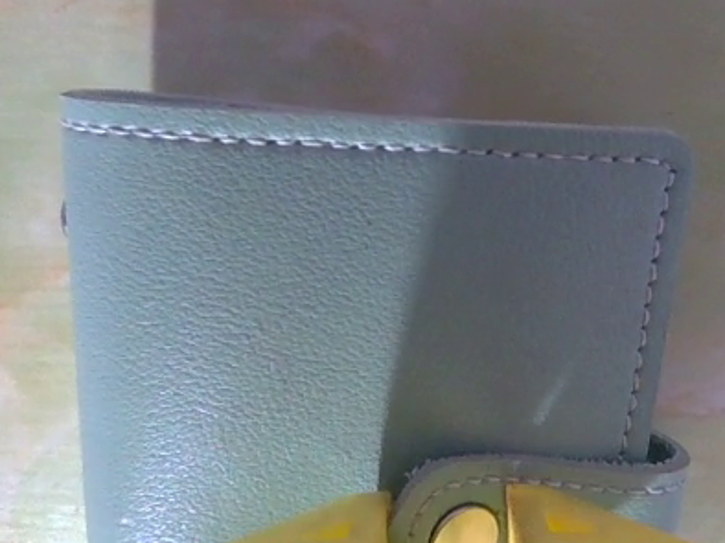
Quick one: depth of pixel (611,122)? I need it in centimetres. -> 9.3 centimetres
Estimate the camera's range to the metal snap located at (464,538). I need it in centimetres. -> 8.9 centimetres
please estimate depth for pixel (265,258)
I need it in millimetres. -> 83 millimetres
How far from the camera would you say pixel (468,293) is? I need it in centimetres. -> 8.3 centimetres
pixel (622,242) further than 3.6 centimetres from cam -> yep
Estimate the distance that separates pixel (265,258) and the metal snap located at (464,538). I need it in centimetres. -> 4.2 centimetres
